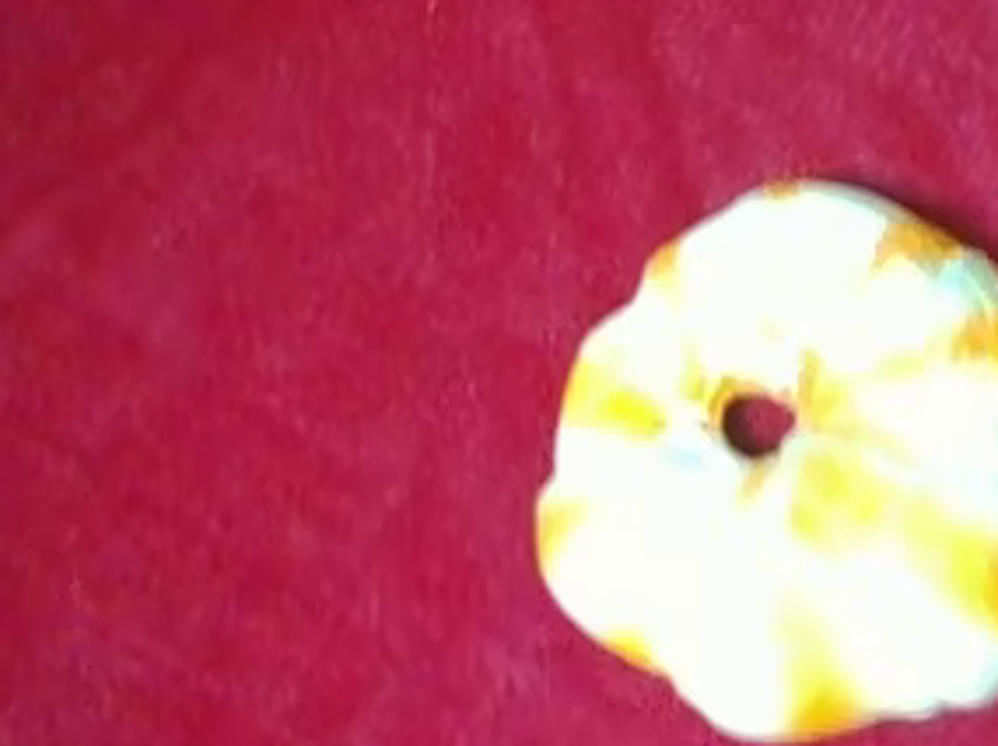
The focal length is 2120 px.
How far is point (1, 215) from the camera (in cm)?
45.9
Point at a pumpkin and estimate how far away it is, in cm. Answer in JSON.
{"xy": [810, 464], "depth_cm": 40.7}
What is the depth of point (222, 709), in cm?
44.8
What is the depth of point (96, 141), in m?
0.46
